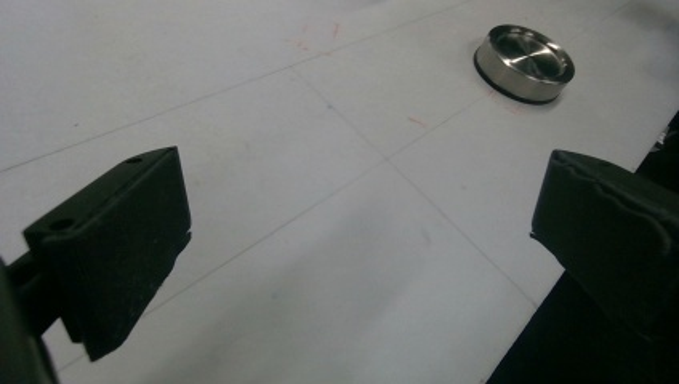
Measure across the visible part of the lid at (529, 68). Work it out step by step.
Actual size: about 6.7 cm
Edge pixels: (485, 39), (561, 89)
Apparent size = sqrt((561 - 485)^2 + (89 - 39)^2) = 91 px
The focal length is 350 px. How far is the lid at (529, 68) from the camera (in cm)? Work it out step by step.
Distance from the camera = focal length * actual size / apparent size = 350 * 6.7 / 91 = 25.8 cm
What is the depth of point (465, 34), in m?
0.299
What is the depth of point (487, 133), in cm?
23.4
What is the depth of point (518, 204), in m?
0.206
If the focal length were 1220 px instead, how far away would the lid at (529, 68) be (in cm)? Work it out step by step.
Distance from the camera = focal length * actual size / apparent size = 1220 * 6.7 / 91 = 89.8 cm
